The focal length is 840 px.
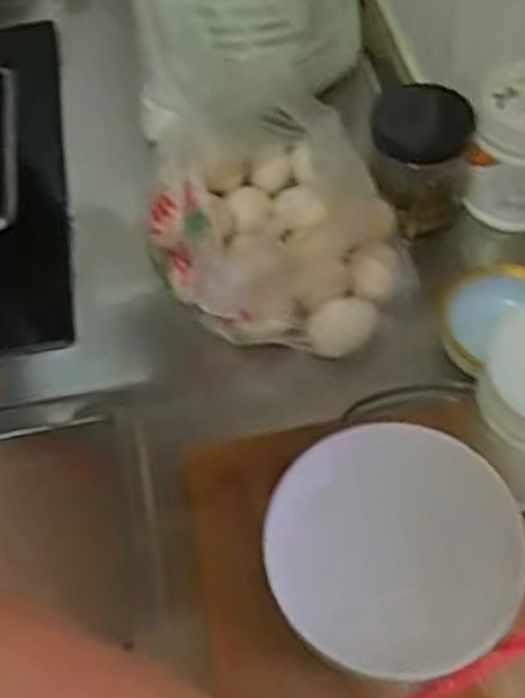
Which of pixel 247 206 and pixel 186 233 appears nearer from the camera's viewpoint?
pixel 186 233

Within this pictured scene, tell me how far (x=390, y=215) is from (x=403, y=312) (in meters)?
0.080

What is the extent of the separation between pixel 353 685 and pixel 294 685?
36mm

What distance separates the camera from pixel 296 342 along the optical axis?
2.061ft

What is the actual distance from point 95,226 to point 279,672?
24.32 inches

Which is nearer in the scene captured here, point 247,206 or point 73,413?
point 73,413

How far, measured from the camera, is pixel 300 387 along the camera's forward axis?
66.7 cm

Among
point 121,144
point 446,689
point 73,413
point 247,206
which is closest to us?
point 446,689

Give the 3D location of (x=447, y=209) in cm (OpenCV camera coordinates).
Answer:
(15.5, -11.7, 69.6)

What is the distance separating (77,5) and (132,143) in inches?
6.28

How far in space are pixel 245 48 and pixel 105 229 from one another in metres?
0.369

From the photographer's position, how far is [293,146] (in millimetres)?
713

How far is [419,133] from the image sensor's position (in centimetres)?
68.0

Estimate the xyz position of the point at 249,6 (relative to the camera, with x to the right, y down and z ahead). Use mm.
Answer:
(-10, -271, 656)

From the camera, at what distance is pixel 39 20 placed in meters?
0.940

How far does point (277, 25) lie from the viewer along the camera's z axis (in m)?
0.674

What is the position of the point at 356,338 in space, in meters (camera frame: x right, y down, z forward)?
(0.071, -0.008, 0.636)

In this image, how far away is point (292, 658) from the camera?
1.704 feet

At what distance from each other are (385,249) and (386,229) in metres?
0.026

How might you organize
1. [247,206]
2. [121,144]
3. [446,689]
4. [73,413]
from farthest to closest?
1. [121,144]
2. [247,206]
3. [73,413]
4. [446,689]

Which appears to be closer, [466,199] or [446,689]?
[446,689]

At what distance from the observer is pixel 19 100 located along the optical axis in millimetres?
950

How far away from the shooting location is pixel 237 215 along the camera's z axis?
2.321 feet
